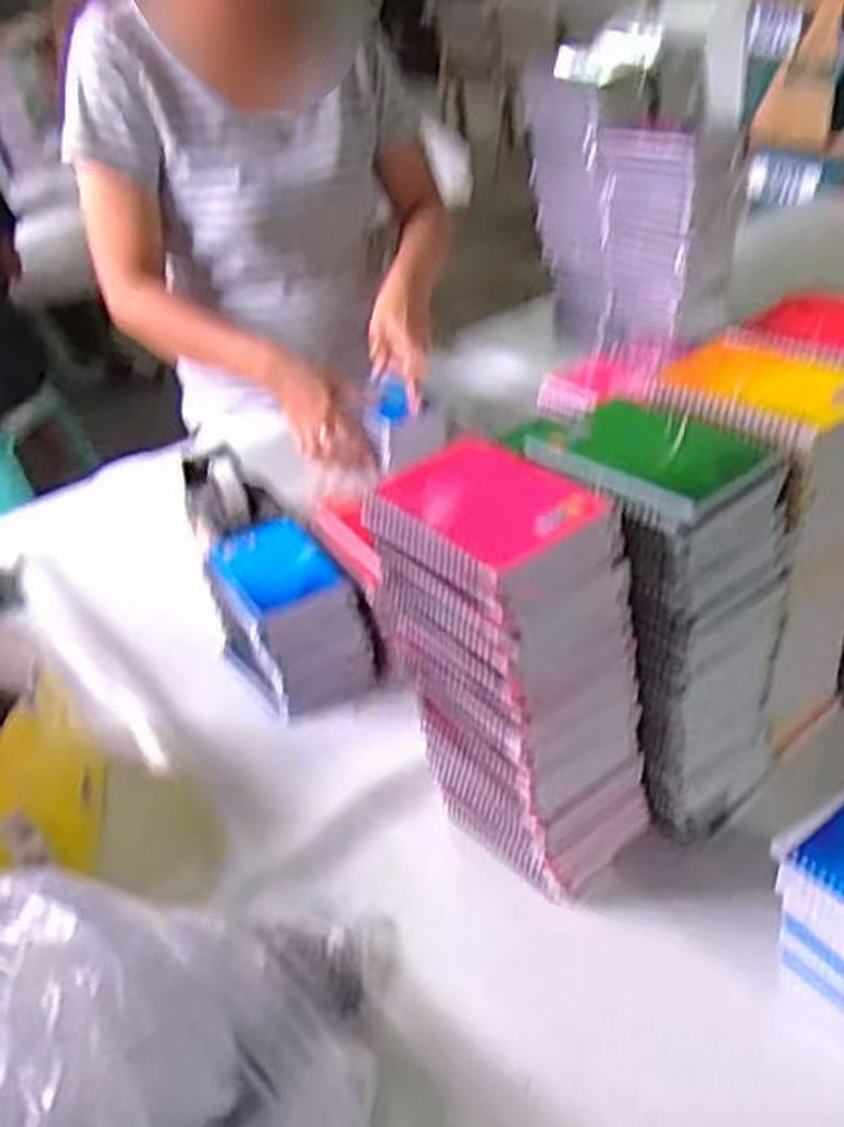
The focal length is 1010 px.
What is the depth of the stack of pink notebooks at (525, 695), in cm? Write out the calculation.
Opposite edges: (480, 438), (558, 898)
Actual size: about 29.2 cm
Size in the image = sqrt((558 - 480)^2 + (898 - 438)^2) = 467 px
Depth = focal length * actual size / size in the image = 1010 * 29.2 / 467 = 63.2 cm
